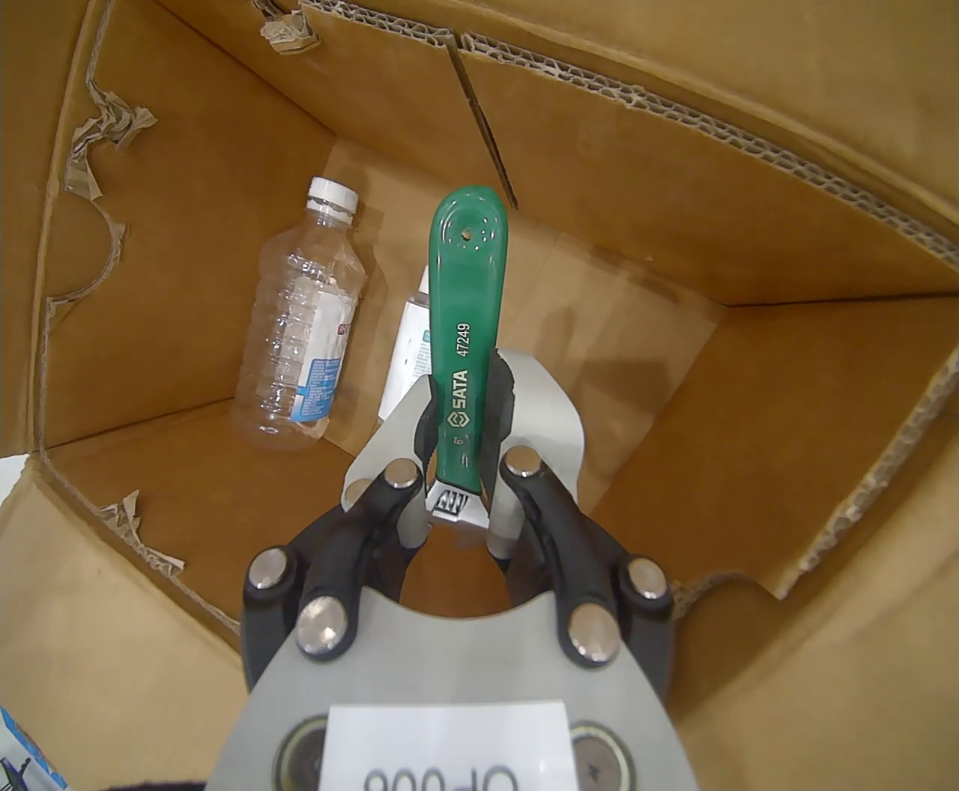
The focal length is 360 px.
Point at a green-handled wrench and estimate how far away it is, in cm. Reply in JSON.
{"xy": [465, 299], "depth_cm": 10.2}
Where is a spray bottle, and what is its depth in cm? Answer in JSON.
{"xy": [404, 336], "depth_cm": 23.3}
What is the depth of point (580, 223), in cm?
19.1
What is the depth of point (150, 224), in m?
0.177
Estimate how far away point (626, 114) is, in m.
0.082
